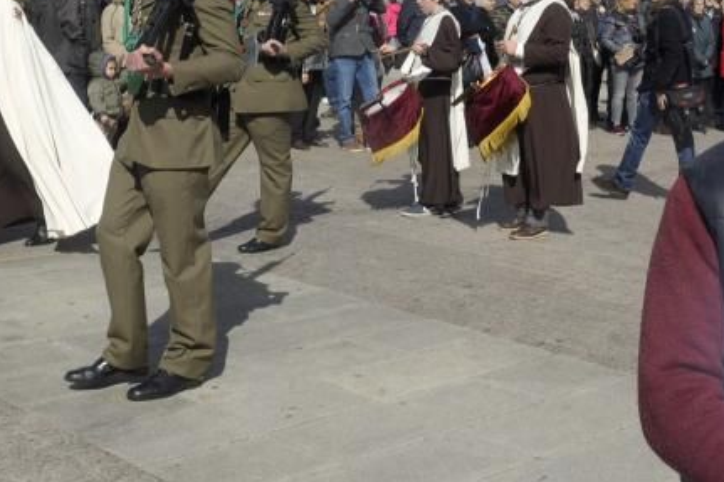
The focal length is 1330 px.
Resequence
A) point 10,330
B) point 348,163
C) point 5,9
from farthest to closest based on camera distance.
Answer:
point 348,163 > point 5,9 > point 10,330

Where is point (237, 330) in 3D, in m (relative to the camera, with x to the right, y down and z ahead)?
(-0.63, 0.46, 7.09)

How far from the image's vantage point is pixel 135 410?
580 cm

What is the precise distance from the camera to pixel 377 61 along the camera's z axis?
54.6 feet

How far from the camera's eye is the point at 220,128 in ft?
20.8

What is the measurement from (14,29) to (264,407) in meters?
3.94

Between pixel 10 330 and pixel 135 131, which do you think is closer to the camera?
pixel 135 131

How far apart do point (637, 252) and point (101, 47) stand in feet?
16.6

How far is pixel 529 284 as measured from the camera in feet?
27.1

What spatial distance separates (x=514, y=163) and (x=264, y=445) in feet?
16.2

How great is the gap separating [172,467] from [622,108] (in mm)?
12282

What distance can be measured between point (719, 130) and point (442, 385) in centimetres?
1208

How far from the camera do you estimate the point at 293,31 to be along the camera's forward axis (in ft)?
32.3

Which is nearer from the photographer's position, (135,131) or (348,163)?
(135,131)

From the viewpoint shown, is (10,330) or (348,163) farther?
(348,163)

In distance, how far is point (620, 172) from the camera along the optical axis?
1189 cm

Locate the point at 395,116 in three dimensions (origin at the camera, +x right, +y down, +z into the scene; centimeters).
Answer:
(26, -96, 1031)

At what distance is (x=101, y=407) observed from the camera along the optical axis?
5848 millimetres

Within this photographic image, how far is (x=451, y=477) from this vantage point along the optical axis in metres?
4.97

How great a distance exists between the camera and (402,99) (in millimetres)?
10248

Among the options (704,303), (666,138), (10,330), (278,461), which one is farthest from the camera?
(666,138)

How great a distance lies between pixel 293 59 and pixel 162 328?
2.99 m

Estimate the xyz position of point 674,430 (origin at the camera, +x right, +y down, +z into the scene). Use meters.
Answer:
(0.47, 0.29, 1.96)
